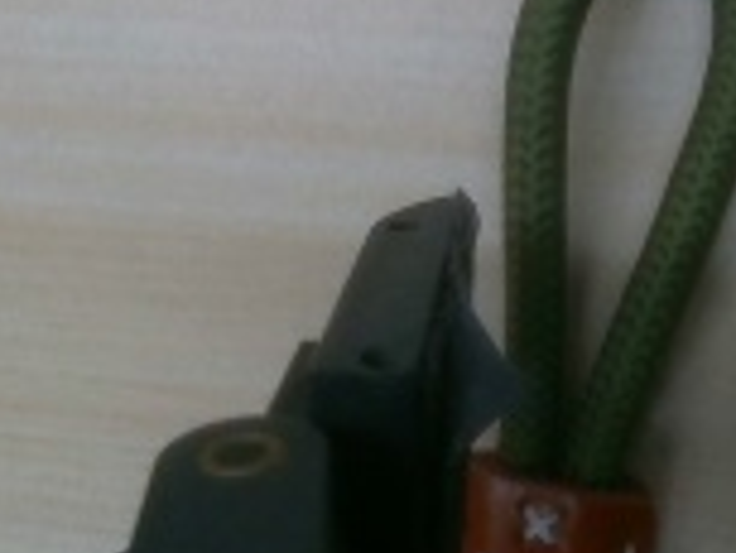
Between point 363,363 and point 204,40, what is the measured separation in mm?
82

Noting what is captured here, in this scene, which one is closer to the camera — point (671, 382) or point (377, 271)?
point (377, 271)

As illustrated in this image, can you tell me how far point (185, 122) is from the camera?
0.481 feet

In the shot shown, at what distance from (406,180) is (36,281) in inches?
2.34

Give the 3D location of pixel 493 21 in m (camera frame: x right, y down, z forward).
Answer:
(0.016, -0.032, 0.127)

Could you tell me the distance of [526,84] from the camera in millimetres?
97

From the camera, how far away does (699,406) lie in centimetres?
12.4

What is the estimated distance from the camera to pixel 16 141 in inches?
6.23

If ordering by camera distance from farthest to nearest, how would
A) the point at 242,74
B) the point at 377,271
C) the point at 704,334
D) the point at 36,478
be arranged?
the point at 36,478 > the point at 242,74 > the point at 704,334 > the point at 377,271

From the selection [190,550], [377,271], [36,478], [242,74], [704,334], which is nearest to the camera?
[190,550]

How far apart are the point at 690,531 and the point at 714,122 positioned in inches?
2.02

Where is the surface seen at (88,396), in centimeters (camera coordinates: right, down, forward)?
(-3.9, 1.7, 16.0)

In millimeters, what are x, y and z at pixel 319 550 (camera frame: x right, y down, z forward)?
(-2, 15, 61)

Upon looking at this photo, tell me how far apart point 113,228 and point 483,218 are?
2.16 inches

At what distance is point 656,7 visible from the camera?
0.12m

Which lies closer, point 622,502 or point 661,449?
point 622,502

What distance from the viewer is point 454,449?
0.08 m

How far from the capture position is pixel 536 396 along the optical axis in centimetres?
10.4

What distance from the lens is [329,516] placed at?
64mm

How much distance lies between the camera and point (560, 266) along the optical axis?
0.334 feet

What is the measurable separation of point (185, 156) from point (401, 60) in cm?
3.4

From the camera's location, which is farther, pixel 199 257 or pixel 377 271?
pixel 199 257

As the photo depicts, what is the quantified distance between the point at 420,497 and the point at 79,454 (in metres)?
0.10
